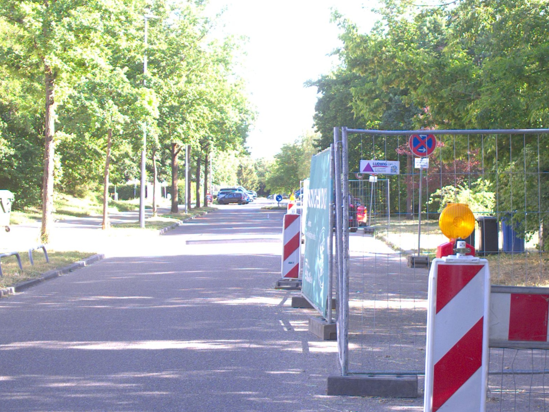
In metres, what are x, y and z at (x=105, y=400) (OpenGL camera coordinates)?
(-1.26, -1.44, -9.10)

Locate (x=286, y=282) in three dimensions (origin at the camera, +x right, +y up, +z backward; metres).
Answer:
(0.21, -1.28, -20.70)

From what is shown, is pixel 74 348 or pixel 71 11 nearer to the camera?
pixel 74 348

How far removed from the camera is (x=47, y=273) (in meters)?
22.2

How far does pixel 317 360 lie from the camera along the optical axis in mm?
11174

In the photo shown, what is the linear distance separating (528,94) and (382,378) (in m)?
9.98

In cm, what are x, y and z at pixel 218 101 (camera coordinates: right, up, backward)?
(-304, 561, -6599)

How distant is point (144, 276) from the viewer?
73.2ft

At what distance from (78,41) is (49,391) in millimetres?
19928

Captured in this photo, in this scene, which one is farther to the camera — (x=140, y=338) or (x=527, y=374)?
(x=140, y=338)

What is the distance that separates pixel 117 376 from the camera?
1019 centimetres

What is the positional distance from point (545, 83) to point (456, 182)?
2948 cm

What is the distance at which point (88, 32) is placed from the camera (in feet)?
100

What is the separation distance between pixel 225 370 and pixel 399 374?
1.49m

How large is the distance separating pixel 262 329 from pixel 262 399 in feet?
14.7

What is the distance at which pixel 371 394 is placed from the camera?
906 cm

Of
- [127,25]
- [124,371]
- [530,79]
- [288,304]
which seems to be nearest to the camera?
[124,371]

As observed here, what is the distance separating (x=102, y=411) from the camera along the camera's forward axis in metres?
8.65

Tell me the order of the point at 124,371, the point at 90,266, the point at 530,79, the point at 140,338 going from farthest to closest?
the point at 90,266
the point at 530,79
the point at 140,338
the point at 124,371

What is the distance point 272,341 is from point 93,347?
1.79 metres

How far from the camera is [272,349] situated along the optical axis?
11.8 m

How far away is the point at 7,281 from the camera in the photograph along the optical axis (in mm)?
20265

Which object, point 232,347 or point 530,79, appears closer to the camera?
point 232,347
